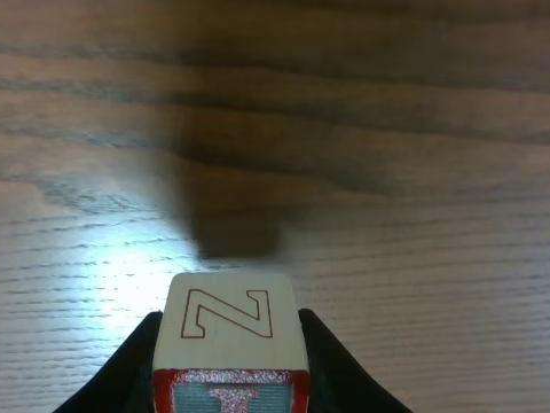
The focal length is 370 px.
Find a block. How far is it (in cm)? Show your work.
Location: (232, 368)
Endpoints: (157, 343), (304, 343)
Span in pixels = 304 - 157 = 147 px
Real span ≈ 3.0 cm
Depth = focal length * real span / span in pixels = 370 * 3.0 / 147 = 7.6 cm
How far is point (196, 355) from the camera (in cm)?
7.2
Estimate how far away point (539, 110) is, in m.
0.114
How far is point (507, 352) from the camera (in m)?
0.139
